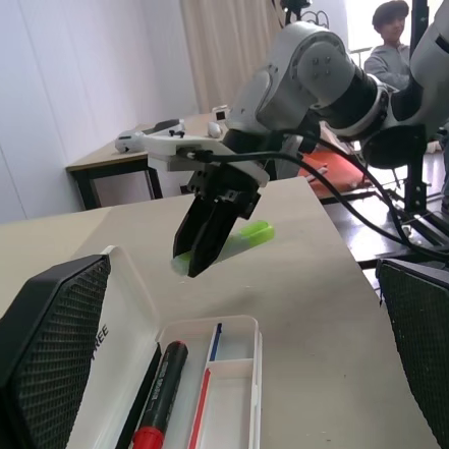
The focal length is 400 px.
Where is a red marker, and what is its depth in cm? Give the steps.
Location: (150, 435)
Edges: (145, 411), (169, 418)
Size in the image = √((169 - 145)² + (418 - 411)²) = 25 px
True size ≈ 1.6 cm
Depth = focal length × true size / size in the image = 400 × 1.6 / 25 = 25.6 cm
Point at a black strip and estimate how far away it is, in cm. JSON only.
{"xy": [146, 384], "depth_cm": 29.4}
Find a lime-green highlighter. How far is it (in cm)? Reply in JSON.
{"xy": [254, 234], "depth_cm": 38.1}
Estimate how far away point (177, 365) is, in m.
0.30
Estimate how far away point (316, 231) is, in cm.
51.9
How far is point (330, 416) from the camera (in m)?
0.24
